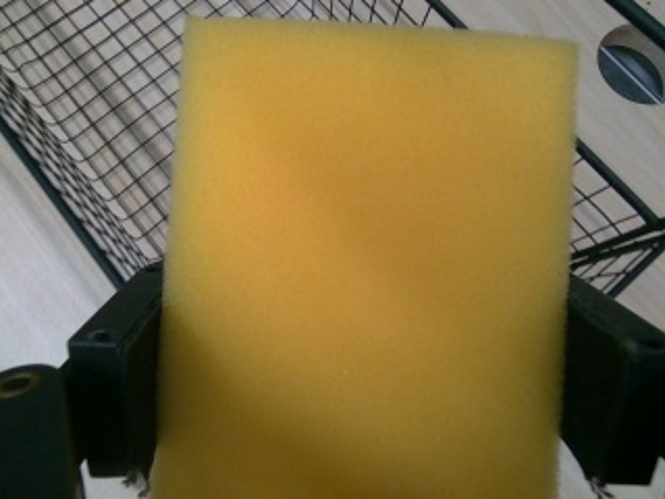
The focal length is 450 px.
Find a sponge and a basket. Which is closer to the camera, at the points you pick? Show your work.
Sponge: pixel (364, 271), depth ~ 7.1 cm
Basket: pixel (52, 115), depth ~ 23.4 cm
Depths: 7.1 < 23.4
Closer to the camera: sponge
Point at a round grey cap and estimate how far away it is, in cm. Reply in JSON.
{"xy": [639, 63], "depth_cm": 26.6}
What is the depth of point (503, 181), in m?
0.070
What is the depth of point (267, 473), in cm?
7.2
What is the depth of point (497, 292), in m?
0.071
